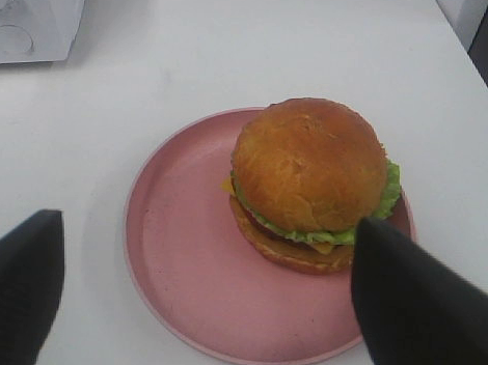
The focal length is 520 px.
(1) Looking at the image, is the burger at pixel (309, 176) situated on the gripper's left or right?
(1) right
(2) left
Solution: 1
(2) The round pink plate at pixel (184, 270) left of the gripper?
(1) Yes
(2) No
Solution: 1
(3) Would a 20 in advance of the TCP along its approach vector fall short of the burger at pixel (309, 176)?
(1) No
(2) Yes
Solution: 1
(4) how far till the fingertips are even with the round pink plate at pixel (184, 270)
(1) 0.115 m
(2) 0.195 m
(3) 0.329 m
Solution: 2
